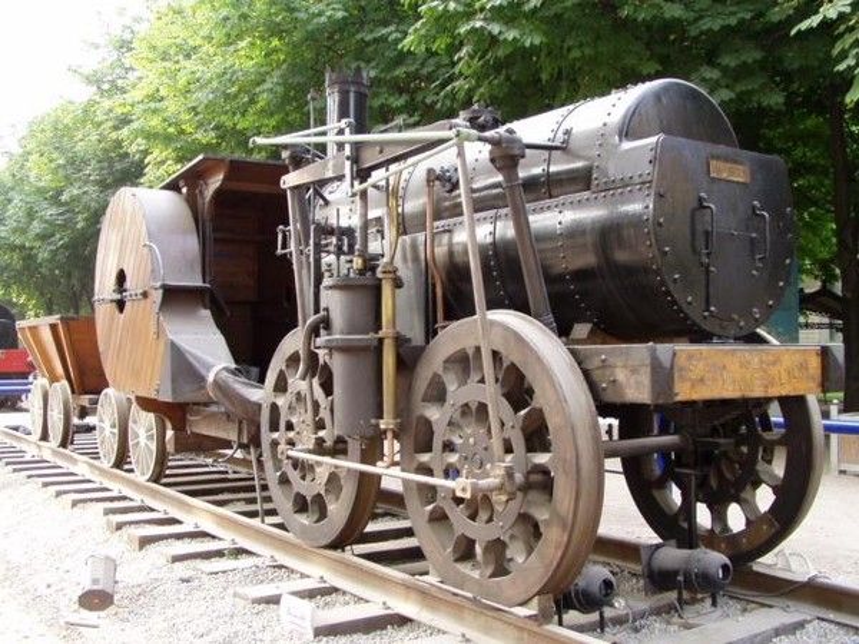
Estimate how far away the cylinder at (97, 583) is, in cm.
461.7
